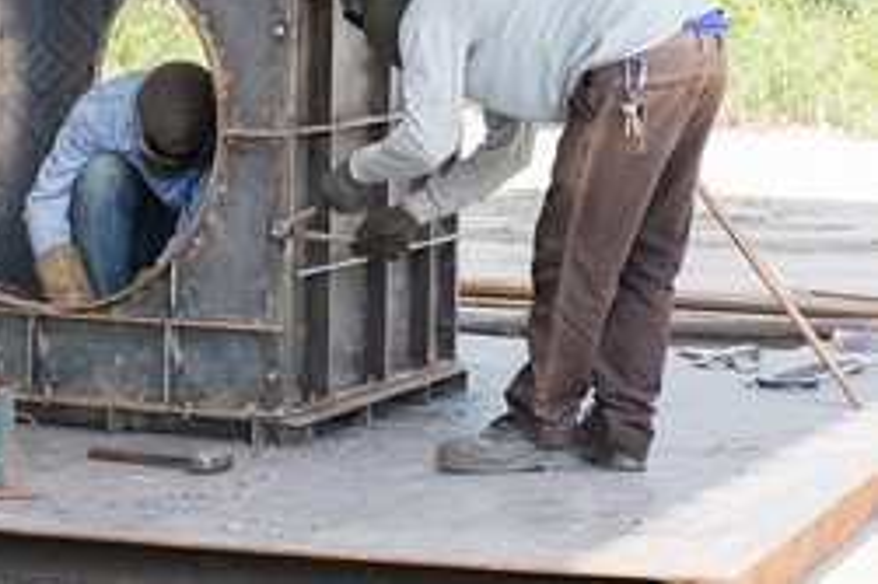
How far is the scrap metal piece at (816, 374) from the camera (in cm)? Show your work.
Edges: (754, 379), (864, 371)
True span ≈ 37.9 cm
Span in pixels = sqrt((864 - 754)^2 + (379 - 371)^2) = 110 px
Focal length ≈ 4160 px
Depth = focal length * true span / span in pixels = 4160 * 37.9 / 110 = 1433.3 cm
